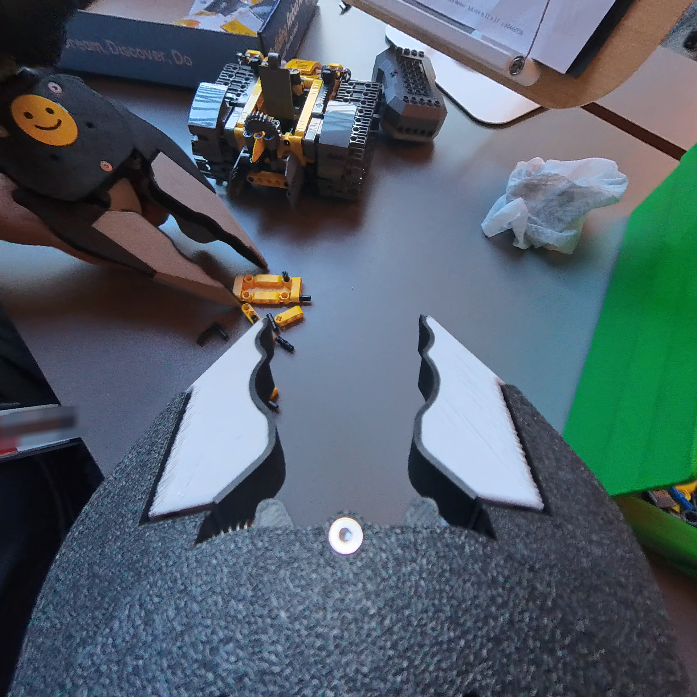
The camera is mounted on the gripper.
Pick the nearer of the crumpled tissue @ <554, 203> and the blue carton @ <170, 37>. Of the crumpled tissue @ <554, 203> and the blue carton @ <170, 37>, nearest the camera position is the crumpled tissue.
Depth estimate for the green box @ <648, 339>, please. Relative to the camera, the green box @ <648, 339> sits at a depth of 17 cm.
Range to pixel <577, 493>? The distance from the camera to pixel <577, 493> is 6 cm.
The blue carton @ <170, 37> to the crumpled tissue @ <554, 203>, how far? The crumpled tissue @ <554, 203> lies at a distance from the blue carton @ <170, 37> of about 40 cm.
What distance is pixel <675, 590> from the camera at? The distance from the camera to pixel <675, 590> comes out to 18 cm.
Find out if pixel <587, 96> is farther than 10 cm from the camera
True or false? True
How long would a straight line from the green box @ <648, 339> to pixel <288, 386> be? The distance of the green box @ <648, 339> from pixel <288, 386> is about 23 cm.
